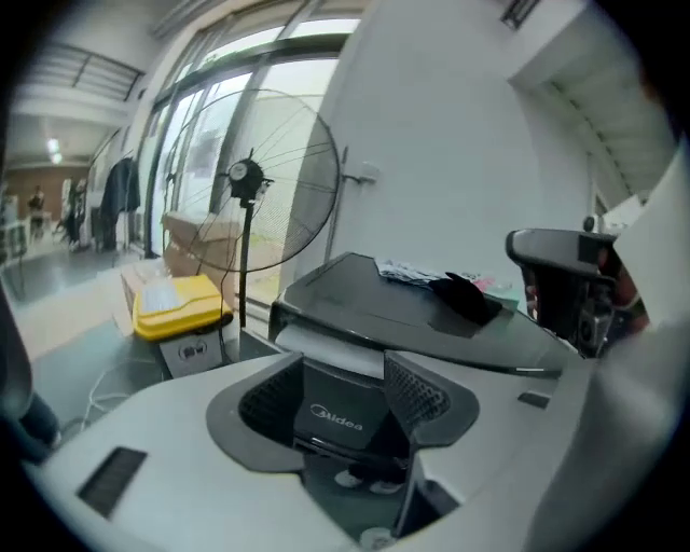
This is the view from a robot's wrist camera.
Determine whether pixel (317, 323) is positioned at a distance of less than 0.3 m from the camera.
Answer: yes
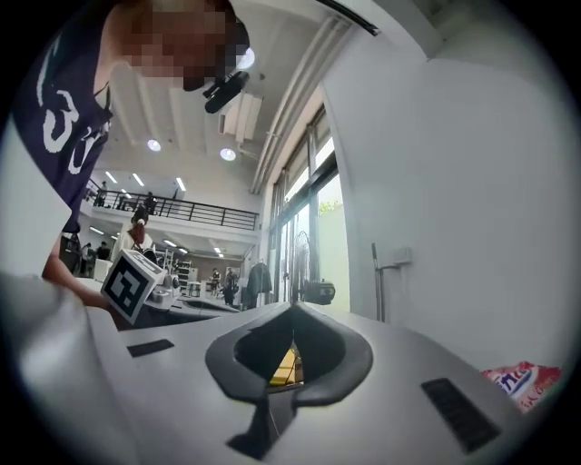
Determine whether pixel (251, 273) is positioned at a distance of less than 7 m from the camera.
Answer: yes
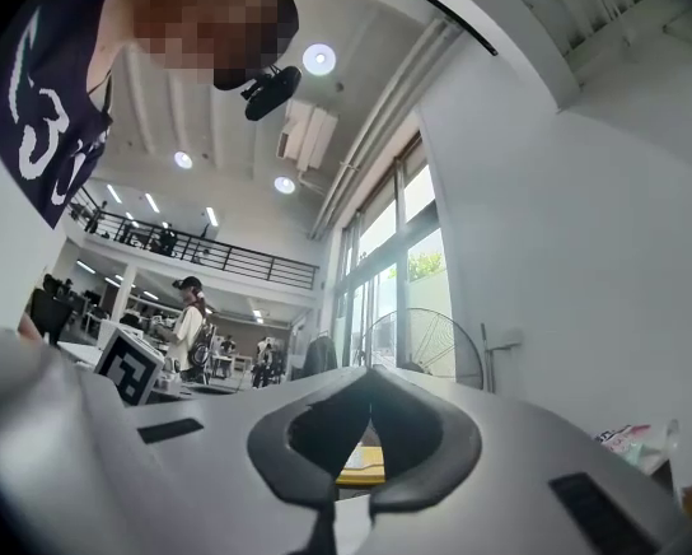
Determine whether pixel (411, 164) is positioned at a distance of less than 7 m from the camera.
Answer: yes
